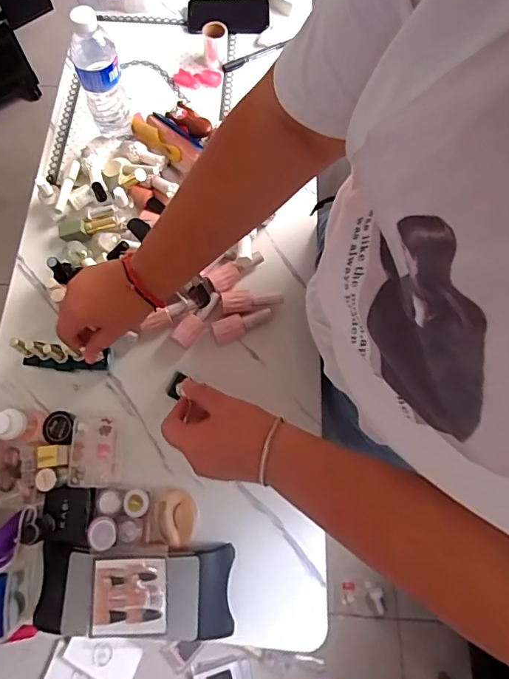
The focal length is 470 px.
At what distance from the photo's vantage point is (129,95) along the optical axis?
72.3 centimetres

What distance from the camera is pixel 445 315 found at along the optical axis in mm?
264

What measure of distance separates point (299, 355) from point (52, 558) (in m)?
0.370

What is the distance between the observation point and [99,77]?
570mm

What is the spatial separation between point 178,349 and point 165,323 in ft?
0.127

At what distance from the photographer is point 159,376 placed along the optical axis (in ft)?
2.097

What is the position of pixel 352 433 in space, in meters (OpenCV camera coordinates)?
(0.110, 0.099, 0.603)

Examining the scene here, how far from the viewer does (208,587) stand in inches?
22.48

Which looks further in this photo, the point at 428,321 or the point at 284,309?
the point at 284,309

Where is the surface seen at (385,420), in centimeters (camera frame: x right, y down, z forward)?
(10.6, 6.0, 43.0)

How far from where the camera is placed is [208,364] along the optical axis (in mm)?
649

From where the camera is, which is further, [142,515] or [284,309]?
[284,309]

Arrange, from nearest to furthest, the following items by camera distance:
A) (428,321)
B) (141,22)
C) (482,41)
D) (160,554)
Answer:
(482,41) < (428,321) < (160,554) < (141,22)

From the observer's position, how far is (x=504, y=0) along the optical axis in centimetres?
19.7

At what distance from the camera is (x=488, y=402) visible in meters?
0.254

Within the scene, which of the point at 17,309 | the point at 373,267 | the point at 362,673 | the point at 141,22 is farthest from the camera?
the point at 362,673

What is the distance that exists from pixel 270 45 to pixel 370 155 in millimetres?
618

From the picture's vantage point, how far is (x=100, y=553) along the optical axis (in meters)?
0.546

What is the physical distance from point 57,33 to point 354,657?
1.898 metres

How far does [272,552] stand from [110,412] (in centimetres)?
25.2

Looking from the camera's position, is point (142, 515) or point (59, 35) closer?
point (142, 515)

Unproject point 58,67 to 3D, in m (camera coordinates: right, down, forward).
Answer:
(-0.690, -0.957, 1.436)

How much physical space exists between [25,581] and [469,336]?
0.569 metres
